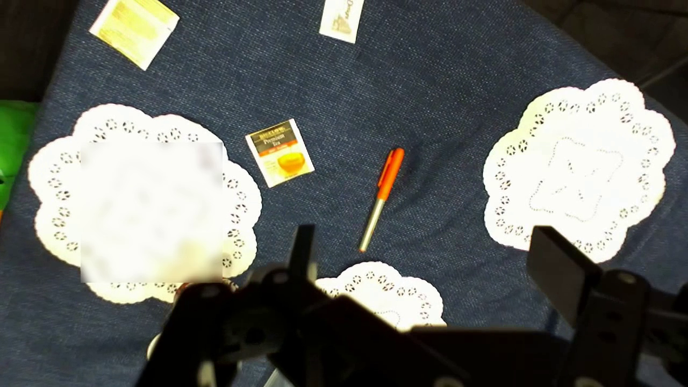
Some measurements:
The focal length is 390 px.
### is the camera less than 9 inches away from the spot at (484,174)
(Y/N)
N

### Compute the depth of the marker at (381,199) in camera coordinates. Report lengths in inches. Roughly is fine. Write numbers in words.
nineteen inches

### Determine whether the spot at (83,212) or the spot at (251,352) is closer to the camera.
the spot at (251,352)

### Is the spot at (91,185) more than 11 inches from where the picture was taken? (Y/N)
Y

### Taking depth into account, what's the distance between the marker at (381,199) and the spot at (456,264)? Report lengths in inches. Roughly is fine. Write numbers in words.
six inches

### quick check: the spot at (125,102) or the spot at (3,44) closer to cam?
the spot at (125,102)

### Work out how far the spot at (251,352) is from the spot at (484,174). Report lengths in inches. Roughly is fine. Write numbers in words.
seventeen inches

